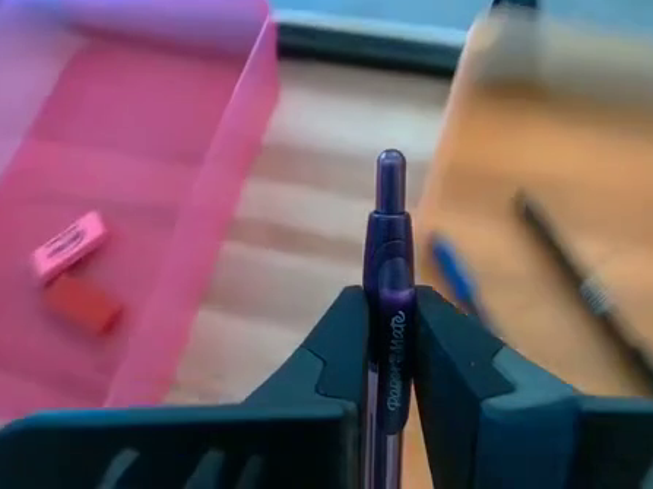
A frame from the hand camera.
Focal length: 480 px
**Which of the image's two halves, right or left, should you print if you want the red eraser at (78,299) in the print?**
Left.

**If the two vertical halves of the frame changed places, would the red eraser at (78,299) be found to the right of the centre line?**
Yes.

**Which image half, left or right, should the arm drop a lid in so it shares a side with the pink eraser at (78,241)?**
Left.

